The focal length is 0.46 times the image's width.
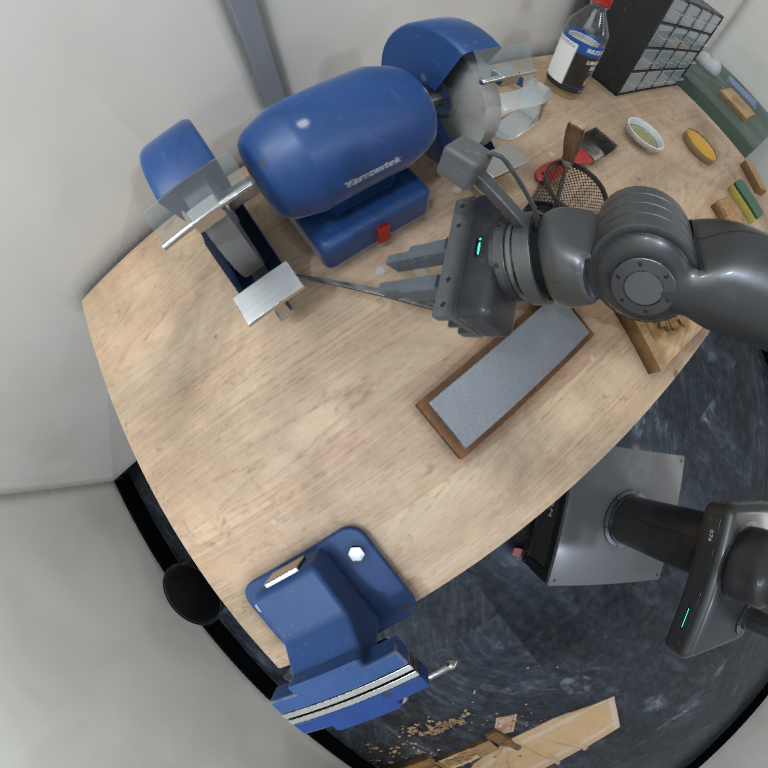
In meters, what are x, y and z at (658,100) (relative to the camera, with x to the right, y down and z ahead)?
(0.660, -0.682, 0.456)

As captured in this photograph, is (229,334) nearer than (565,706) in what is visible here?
Yes

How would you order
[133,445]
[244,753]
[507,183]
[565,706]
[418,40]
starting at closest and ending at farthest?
1. [418,40]
2. [133,445]
3. [507,183]
4. [244,753]
5. [565,706]

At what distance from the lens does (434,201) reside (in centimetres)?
40.9

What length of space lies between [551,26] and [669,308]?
2.493 feet

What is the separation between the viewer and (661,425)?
47.97 inches

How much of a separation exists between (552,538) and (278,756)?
1.330m

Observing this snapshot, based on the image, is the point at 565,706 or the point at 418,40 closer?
the point at 418,40

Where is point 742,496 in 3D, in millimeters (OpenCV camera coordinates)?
(1992, 625, 1145)

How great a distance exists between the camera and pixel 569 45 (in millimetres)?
327

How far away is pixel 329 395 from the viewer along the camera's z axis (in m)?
0.379

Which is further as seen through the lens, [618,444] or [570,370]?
[618,444]

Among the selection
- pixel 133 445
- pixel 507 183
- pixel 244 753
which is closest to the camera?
pixel 133 445

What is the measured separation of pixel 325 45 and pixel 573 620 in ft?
6.236

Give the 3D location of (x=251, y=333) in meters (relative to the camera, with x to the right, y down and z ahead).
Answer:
(-0.156, -0.059, 0.390)

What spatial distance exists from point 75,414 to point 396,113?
0.922 meters

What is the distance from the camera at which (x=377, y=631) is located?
29.9 cm

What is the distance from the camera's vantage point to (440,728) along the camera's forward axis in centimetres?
104.7

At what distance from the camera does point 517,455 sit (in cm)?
36.6

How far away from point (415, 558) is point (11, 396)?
793mm

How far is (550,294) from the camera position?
0.211 m

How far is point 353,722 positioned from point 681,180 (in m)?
0.943

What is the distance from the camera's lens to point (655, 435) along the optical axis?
121.4 centimetres
